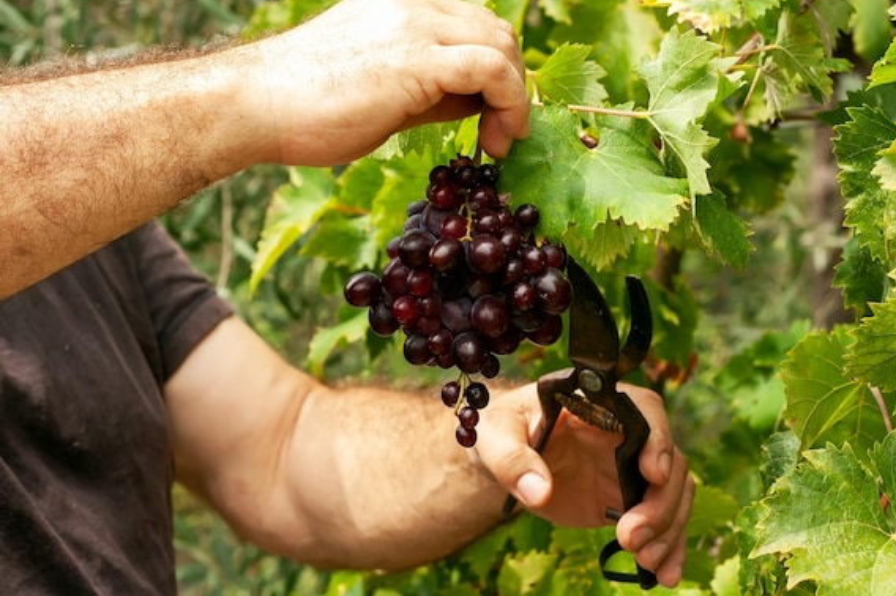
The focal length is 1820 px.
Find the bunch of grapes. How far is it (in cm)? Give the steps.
Location: (467, 283)
Edge pixels: (461, 443), (470, 160)
Size in the image = √((470 - 461)² + (443 - 160)²) = 283 px
Real size ≈ 15.8 cm
Distance = focal length · real size / size in the image = 1820 · 15.8 / 283 = 101.6 cm
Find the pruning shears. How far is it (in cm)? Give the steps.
Location: (601, 390)
Edge pixels: (570, 257), (617, 579)
Size in the image = √((617 - 570)² + (579 - 257)²) = 325 px
Real size ≈ 20.2 cm
Distance = focal length · real size / size in the image = 1820 · 20.2 / 325 = 113.1 cm
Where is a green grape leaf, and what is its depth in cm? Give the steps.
Location: (590, 175)
Edge pixels: (505, 160), (686, 196)
Size in the image = √((686 - 505)² + (196 - 160)²) = 185 px
Real size ≈ 10.7 cm
Distance = focal length · real size / size in the image = 1820 · 10.7 / 185 = 105.3 cm
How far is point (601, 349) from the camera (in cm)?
110.1
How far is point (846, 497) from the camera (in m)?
1.042
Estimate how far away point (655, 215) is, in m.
1.025
